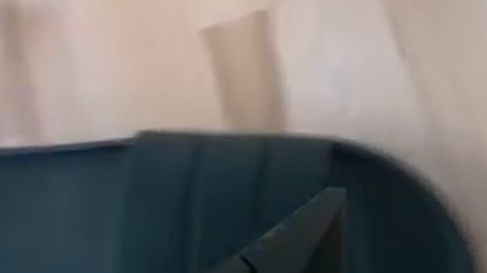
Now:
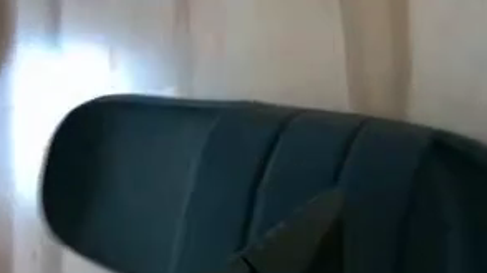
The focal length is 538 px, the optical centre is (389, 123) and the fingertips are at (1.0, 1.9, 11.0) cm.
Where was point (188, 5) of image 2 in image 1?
[20, 48]
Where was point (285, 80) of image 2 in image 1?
[153, 111]
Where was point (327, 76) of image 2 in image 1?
[198, 104]
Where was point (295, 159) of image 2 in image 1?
[221, 184]
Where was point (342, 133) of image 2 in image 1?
[254, 154]
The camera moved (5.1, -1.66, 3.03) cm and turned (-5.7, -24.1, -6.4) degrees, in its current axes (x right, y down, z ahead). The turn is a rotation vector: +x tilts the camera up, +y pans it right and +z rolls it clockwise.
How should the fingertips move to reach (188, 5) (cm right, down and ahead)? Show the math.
Same point in image 1: (20, 48)
Lens distortion: small
With the camera's turn undone = (20, 48) rotated by (5.7, 24.1, 6.4) degrees = (298, -15)
Disparity in x = 298 − 188 = 110 px
Pixels from centre = 298 − 389 = -91 px
Depth = (focal length × move right − pixels from centre × move ahead) / disparity = (538 × 5.1 − (-91) × 3.03) / 110 = (2743.8 − (-275.73)) / 110 = 3019.53 / 110 = 27.5 cm
Right of the camera = (x − centre x) × depth / focal length = (188 − 389) × 27.5 / 538 = -10.3 cm
Down from the camera = (y − centre y) × depth / focal length = (5 − 123) × 27.5 / 538 = -6.0 cm
From the fingertips = (right, down, depth) − fingertips = (-10.3, -6.0, 27.5) − (1.0, 1.9, 11.0) = (-11.3, -7.9, 16.5) cm
Between the fingers? no
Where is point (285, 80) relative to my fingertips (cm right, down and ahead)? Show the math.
Same point in image 1: (153, 111)
Lens distortion: small
With the camera's turn undone = (153, 111) rotated by (5.7, 24.1, 6.4) degrees = (397, 48)
Disparity in x = 397 − 285 = 112 px
Pixels from centre = 397 − 389 = 8 px
Depth = (focal length × move right − pixels from centre × move ahead) / disparity = (538 × 5.1 − 8 × 3.03) / 112 = (2743.8 − 24.24) / 112 = 2719.56 / 112 = 24.3 cm
Right of the camera = (x − centre x) × depth / focal length = (285 − 389) × 24.3 / 538 = -4.7 cm
Down from the camera = (y − centre y) × depth / focal length = (80 − 123) × 24.3 / 538 = -1.9 cm
From the fingertips = (right, down, depth) − fingertips = (-4.7, -1.9, 24.3) − (1.0, 1.9, 11.0) = (-5.7, -3.8, 13.3) cm
Between the fingers? no
